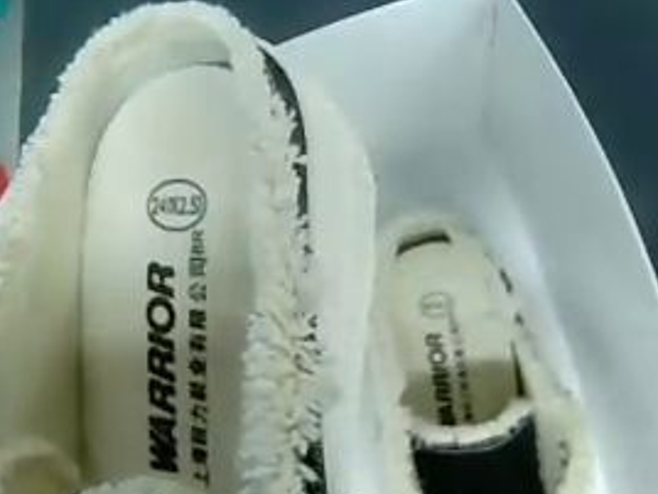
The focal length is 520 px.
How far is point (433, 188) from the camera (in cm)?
28.1
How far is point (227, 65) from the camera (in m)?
0.106
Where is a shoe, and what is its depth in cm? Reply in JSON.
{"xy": [487, 448], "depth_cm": 19.9}
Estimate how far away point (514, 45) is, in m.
0.160
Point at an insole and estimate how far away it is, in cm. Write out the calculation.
Pixel: (448, 298)
Edges: (396, 337), (511, 325)
Apparent span = √((511 − 396)² + (337 − 325)²) = 116 px
True span ≈ 5.1 cm
Depth = focal length × true span ÷ apparent span = 520 × 5.1 ÷ 116 = 22.9 cm
